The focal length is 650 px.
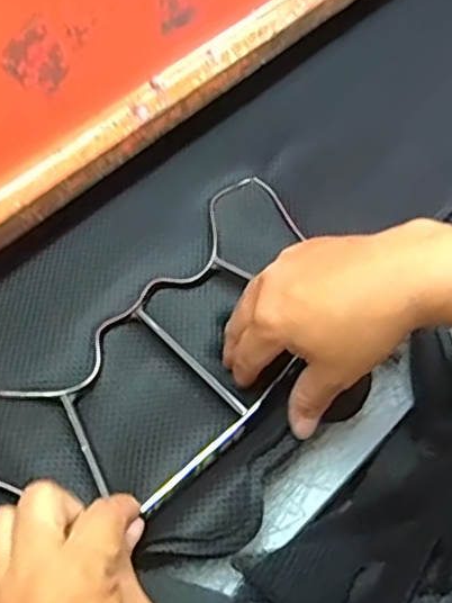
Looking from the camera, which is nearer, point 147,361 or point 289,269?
point 289,269

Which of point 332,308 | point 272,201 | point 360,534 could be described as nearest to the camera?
point 332,308

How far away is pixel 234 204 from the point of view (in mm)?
487

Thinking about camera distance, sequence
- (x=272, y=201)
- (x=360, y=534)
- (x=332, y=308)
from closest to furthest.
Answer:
(x=332, y=308) < (x=360, y=534) < (x=272, y=201)

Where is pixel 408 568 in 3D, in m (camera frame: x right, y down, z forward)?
(0.111, 0.161, 0.413)

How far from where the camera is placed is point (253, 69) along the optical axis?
513 mm

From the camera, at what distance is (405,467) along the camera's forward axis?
44.5 cm

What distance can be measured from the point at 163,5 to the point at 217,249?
6.79 inches

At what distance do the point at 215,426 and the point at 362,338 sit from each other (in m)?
0.12

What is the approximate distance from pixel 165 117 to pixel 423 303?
24.6cm

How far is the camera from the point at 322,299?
0.34 meters

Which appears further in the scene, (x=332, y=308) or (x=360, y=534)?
(x=360, y=534)

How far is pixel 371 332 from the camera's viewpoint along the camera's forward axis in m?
0.34

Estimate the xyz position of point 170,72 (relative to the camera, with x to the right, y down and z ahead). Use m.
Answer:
(-0.043, -0.177, 0.489)

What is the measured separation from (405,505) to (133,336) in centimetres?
20.4

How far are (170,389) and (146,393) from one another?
1.5 cm

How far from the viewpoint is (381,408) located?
1.469ft

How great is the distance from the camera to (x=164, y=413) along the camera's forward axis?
1.375ft

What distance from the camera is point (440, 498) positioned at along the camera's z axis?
1.374ft

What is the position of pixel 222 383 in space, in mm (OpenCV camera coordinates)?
(-3, 51, 420)

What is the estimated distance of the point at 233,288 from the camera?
0.46 m

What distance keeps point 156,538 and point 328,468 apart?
0.12 meters
